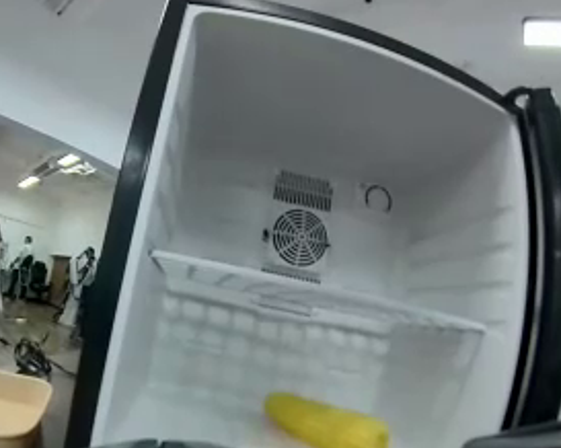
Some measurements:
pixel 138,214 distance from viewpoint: 21.5 cm
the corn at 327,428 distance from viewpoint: 30.0 cm
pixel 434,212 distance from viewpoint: 49.6 cm
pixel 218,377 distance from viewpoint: 39.5 cm
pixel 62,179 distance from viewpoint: 392.9 cm
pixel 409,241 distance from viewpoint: 52.5 cm
